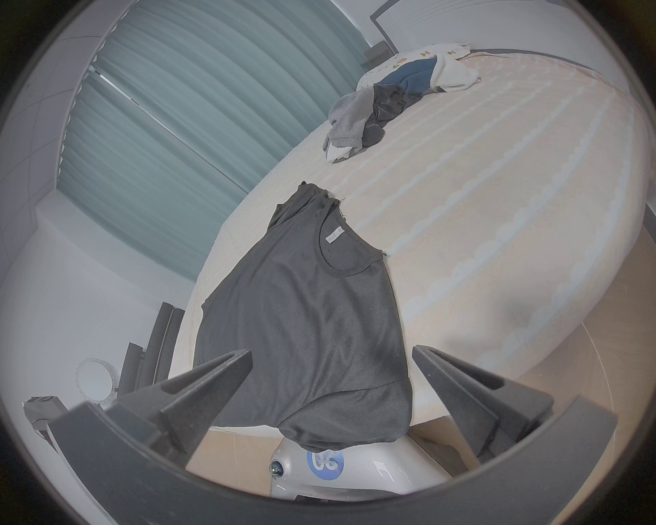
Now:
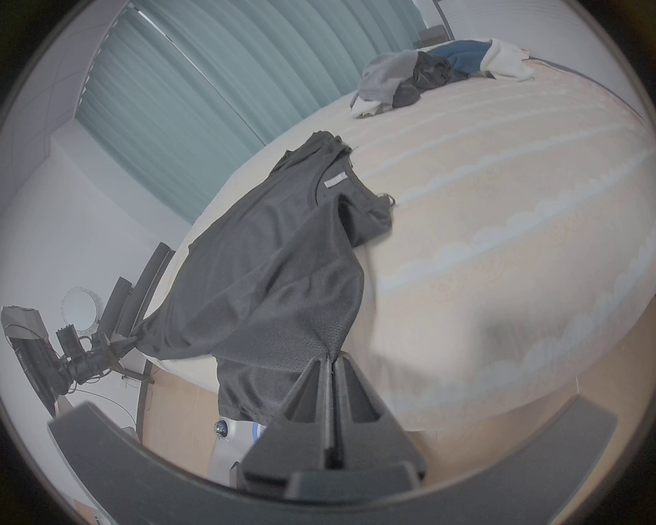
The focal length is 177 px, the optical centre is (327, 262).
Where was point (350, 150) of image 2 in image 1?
[338, 202]
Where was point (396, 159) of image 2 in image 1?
[381, 208]
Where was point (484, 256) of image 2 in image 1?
[461, 284]
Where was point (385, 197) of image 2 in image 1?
[380, 250]
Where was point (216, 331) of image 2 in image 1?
[265, 383]
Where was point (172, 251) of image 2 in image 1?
[178, 310]
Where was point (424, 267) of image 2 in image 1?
[422, 302]
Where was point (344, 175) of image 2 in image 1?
[341, 230]
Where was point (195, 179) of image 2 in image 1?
[186, 235]
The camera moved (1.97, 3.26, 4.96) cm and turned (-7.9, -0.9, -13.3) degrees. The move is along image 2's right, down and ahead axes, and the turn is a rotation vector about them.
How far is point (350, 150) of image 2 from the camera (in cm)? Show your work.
Same point in image 1: (338, 202)
Lens distortion: too large to triangulate
Depth by eye: about 25.9 cm
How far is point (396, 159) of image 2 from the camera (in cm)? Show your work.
Same point in image 1: (381, 208)
Lens distortion: too large to triangulate
Depth by eye: about 18.9 cm
